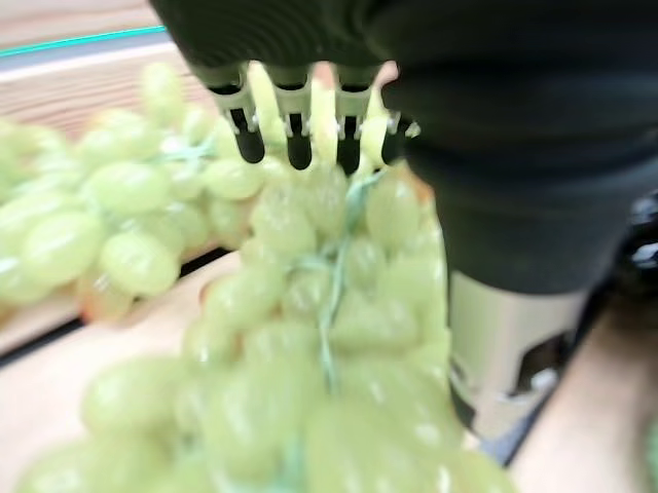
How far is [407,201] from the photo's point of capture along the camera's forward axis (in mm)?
128

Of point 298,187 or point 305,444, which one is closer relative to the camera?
point 305,444

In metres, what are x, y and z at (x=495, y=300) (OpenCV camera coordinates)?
(0.033, 0.007, 0.066)

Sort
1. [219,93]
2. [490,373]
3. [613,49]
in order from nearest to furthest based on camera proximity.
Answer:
[613,49] → [490,373] → [219,93]

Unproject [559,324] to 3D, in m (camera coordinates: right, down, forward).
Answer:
(0.045, 0.012, 0.065)

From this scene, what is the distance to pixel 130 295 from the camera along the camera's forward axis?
179 millimetres

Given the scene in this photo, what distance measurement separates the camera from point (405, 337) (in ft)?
0.366

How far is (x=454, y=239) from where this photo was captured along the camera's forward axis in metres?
0.065

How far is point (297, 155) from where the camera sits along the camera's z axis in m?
0.156

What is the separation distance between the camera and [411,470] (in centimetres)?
8.0

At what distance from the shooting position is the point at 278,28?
67mm

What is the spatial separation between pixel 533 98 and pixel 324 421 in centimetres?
8.5

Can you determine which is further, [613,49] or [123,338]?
[123,338]

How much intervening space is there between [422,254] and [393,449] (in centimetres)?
6.9

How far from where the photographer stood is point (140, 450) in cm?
9.9

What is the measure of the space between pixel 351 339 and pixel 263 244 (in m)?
0.051
